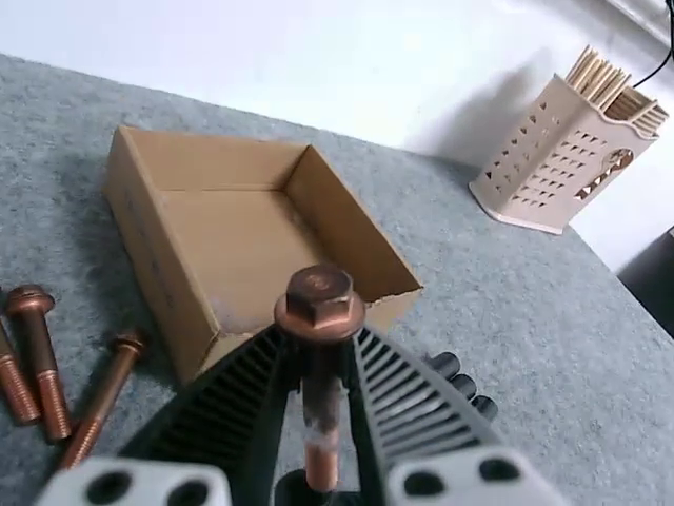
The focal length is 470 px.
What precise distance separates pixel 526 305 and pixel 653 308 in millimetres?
964

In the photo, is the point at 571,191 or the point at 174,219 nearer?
the point at 174,219

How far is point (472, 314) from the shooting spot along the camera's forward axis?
1.360 feet

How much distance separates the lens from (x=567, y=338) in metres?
0.462

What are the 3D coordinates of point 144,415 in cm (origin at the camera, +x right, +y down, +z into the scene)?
(-9.0, 7.7, 22.5)

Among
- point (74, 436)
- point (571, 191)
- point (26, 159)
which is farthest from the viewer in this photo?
point (571, 191)

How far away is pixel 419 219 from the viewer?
0.498 metres

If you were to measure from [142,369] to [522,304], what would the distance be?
36.4 cm

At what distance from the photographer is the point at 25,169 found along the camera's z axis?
29.9 cm

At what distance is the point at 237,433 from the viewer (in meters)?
0.091

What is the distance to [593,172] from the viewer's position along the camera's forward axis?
583 mm

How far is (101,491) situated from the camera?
0.239 feet

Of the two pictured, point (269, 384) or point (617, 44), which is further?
point (617, 44)

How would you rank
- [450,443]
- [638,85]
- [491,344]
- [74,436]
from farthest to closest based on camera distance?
[638,85] → [491,344] → [74,436] → [450,443]

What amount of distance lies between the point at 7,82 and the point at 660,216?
1139 millimetres

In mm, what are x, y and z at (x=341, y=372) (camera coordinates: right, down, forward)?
(1, 29, 116)

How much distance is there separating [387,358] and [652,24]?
66.2 centimetres

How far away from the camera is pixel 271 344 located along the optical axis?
0.115 metres

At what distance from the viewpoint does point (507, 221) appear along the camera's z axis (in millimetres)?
602

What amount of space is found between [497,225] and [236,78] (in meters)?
0.348

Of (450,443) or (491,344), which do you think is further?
(491,344)

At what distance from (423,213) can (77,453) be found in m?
0.396

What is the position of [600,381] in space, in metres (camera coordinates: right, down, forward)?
(0.242, 0.117, 0.436)
